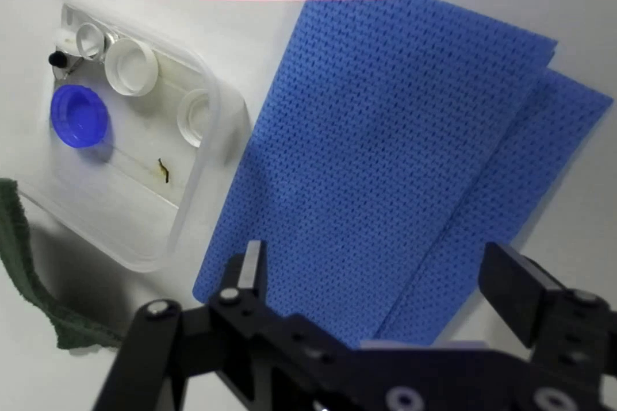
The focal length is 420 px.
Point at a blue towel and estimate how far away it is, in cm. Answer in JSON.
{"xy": [408, 76], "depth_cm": 18.6}
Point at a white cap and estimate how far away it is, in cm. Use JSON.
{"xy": [130, 64], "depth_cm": 25.0}
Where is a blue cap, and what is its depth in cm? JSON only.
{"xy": [79, 115], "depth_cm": 27.5}
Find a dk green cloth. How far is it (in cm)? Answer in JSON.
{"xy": [12, 227], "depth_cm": 22.5}
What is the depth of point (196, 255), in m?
0.280
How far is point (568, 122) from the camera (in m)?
0.175
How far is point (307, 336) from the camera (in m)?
0.092
